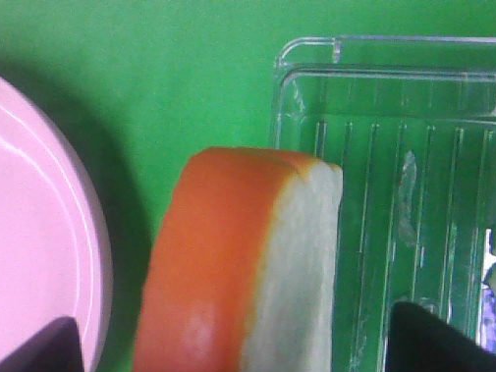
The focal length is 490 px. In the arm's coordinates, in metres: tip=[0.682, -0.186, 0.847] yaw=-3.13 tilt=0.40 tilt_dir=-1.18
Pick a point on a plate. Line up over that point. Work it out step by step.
Plate: pixel (11, 245)
Spot straight below the gripper: (227, 345)
Error right in the picture ≈ -0.111 m
Error up in the picture ≈ 0.018 m
Picture right, in the arm's axes = (cos(yaw), sin(yaw)) = (cos(-3.13), sin(-3.13)) = (-1.000, -0.012)
Picture up, in the arm's axes = (-sin(yaw), cos(yaw)) = (0.012, -1.000)
Move = error right · picture right + error up · picture up = -0.111 · (-1.000, -0.012) + 0.018 · (0.012, -1.000) = (0.111, -0.017) m
Target = tip + move = (0.682, -0.186) + (0.111, -0.017) = (0.793, -0.203) m
Length of the move = √(0.111² + (-0.017)²) = 0.112 m
Lined up to begin with (within 0.02 m)? 0.112 ≥ 0.02, so no
